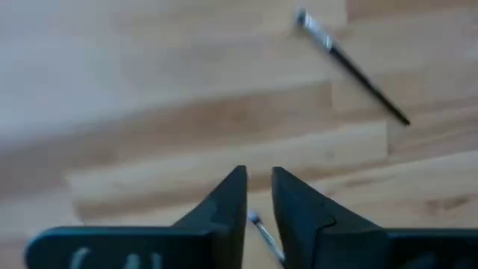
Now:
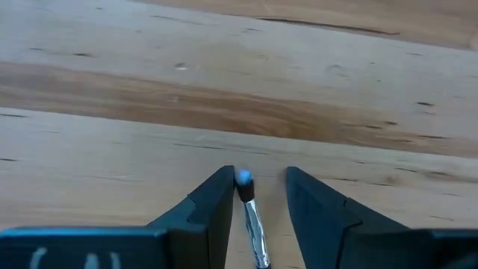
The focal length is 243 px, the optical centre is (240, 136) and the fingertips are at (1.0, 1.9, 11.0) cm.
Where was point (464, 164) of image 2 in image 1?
[363, 175]
